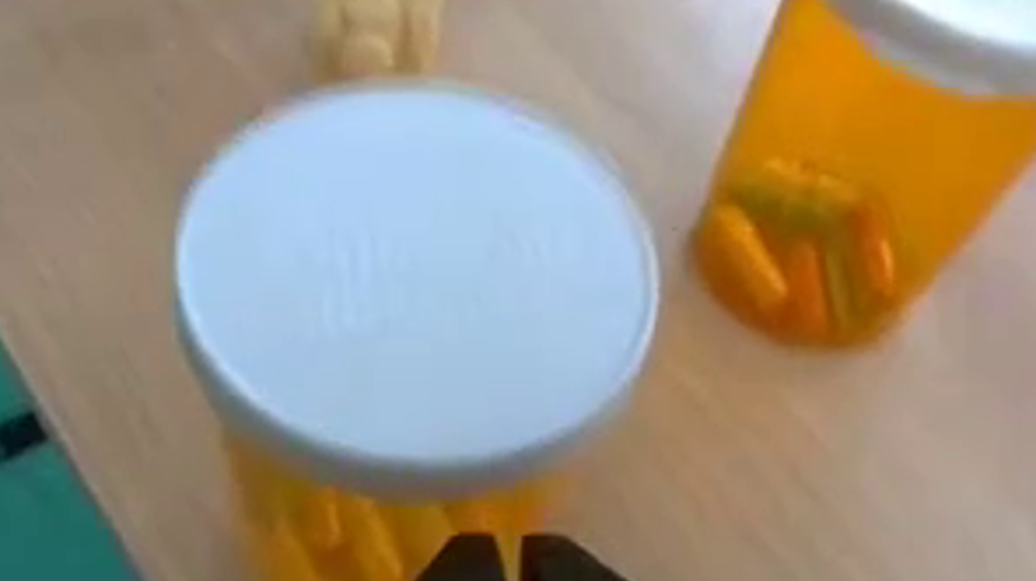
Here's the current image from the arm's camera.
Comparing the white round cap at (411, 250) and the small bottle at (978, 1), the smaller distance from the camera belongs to the white round cap.
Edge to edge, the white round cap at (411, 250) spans 44 millimetres.
